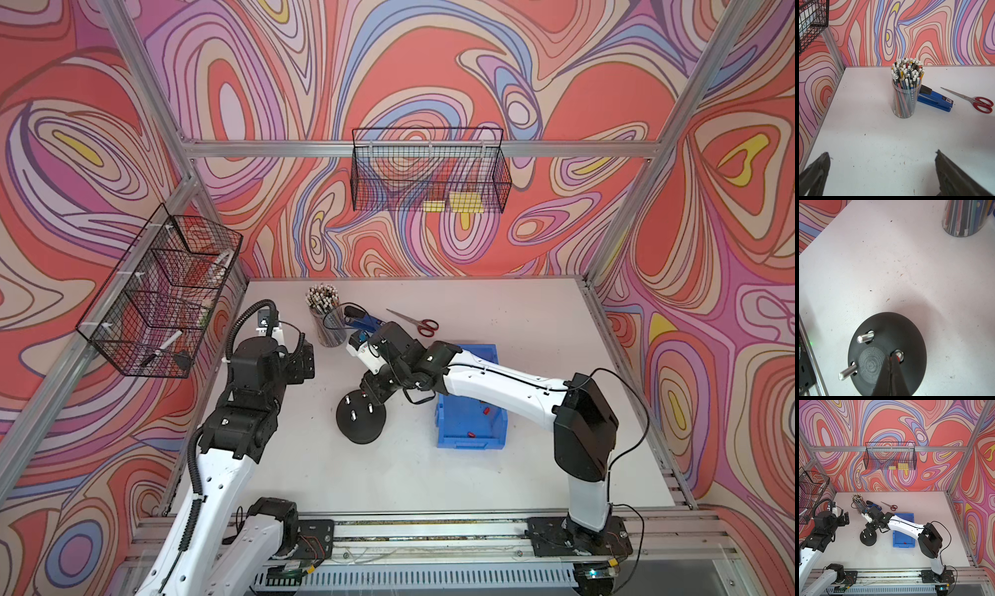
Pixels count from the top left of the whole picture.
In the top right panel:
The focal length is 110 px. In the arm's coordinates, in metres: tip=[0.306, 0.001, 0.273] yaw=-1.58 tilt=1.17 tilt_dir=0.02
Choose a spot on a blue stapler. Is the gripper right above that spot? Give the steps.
Blue stapler: pixel (935, 100)
Spot straight below the gripper: (887, 183)
Offset right in the picture ≈ 0.184 m
Offset up in the picture ≈ 0.225 m
Picture right, in the arm's axes = (cos(yaw), sin(yaw)) = (cos(-1.58), sin(-1.58)) = (-0.009, -1.000)
Picture up, in the arm's axes = (-sin(yaw), cos(yaw)) = (1.000, -0.009)
Move = offset right × picture right + offset up × picture up = 0.184 × (-0.009, -1.000) + 0.225 × (1.000, -0.009) = (0.223, -0.186) m
Target = tip + move = (0.306, 0.001) + (0.223, -0.186) = (0.529, -0.185) m
Length of the move = √(0.223² + (-0.186)²) = 0.290 m
Lined up (within 0.02 m)? 0.290 ≥ 0.02, so no
